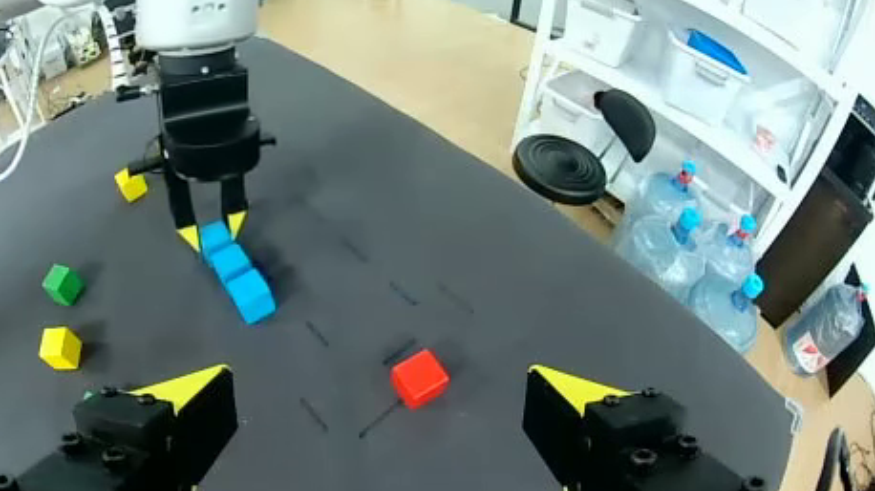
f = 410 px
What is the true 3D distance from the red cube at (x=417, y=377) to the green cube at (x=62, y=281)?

0.365 meters

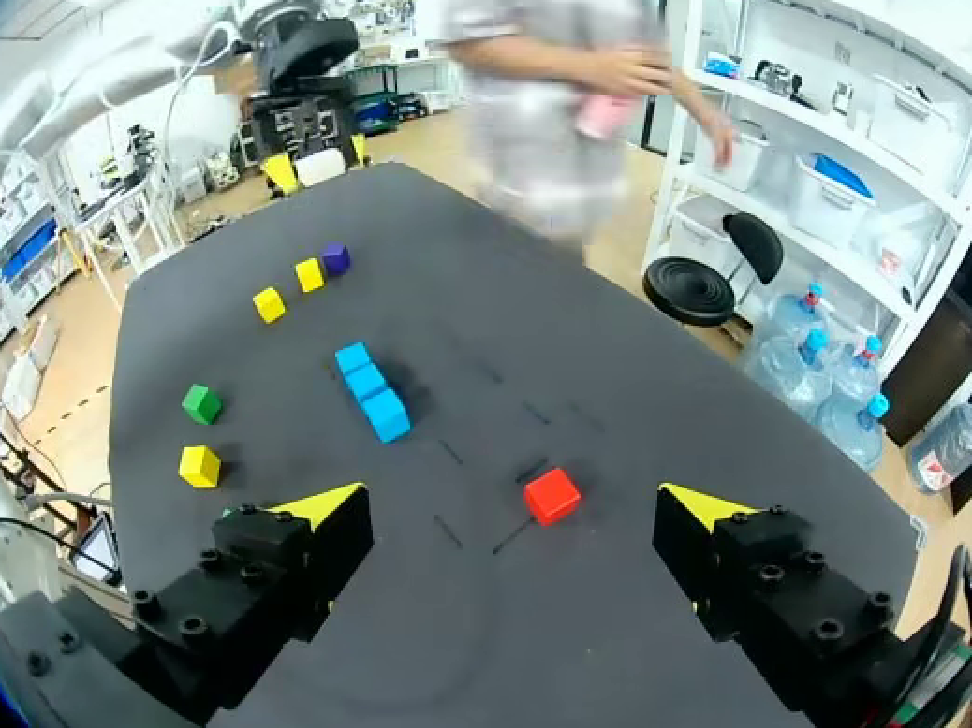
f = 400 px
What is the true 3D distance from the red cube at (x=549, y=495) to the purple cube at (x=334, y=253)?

0.425 meters

